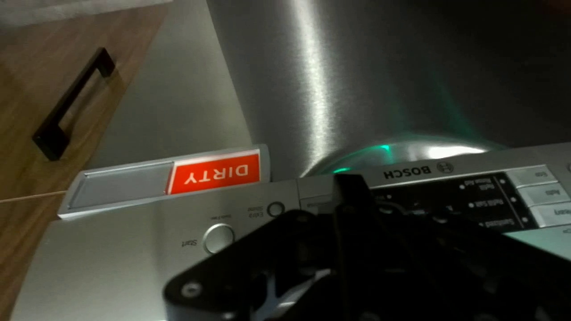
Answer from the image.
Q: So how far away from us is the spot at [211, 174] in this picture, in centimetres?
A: About 28.2 cm
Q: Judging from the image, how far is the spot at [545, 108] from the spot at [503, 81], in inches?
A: About 2.1 in
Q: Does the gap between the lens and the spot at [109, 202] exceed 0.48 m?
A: No
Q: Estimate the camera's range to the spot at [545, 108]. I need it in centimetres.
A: About 30.8 cm
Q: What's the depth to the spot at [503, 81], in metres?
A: About 0.347 m
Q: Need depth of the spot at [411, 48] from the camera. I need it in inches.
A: About 16.5 in
